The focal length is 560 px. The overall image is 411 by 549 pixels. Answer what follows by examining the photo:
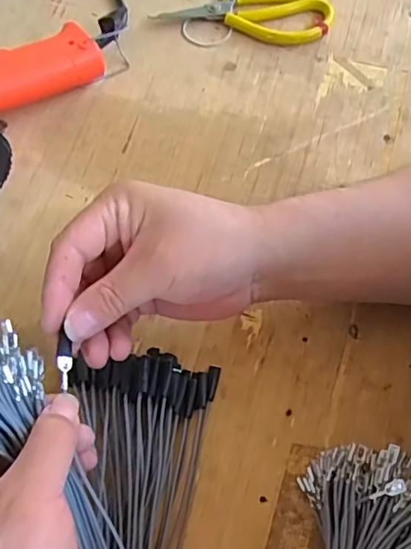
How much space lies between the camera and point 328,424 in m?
0.380

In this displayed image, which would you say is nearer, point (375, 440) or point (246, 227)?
point (246, 227)

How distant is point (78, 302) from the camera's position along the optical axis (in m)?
0.303

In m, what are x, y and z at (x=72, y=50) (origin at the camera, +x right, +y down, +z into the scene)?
(-0.108, -0.179, 0.479)

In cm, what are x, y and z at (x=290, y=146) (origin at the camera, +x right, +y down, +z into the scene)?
(7.2, -10.6, 48.7)

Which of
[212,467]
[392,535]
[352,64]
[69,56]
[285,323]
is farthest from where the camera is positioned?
[352,64]

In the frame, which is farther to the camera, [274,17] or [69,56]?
[274,17]

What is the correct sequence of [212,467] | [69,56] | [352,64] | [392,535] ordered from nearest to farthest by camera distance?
[392,535]
[212,467]
[69,56]
[352,64]

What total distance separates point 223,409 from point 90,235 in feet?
0.506

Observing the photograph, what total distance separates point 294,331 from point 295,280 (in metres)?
0.072

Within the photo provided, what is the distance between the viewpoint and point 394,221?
1.169ft

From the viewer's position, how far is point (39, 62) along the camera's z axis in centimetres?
47.5

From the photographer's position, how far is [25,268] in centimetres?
42.9

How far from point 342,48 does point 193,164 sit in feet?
0.628

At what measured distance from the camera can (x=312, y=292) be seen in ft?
1.188

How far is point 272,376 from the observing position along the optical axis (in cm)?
39.5

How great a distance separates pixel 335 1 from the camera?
554mm

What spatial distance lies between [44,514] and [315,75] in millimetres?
434

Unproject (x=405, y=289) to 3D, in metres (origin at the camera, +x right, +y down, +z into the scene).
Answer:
(0.136, 0.011, 0.382)

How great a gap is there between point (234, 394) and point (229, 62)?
307mm

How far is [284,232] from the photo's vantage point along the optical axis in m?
0.335

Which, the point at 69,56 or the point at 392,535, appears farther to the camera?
the point at 69,56

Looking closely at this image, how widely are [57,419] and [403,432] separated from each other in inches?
9.28
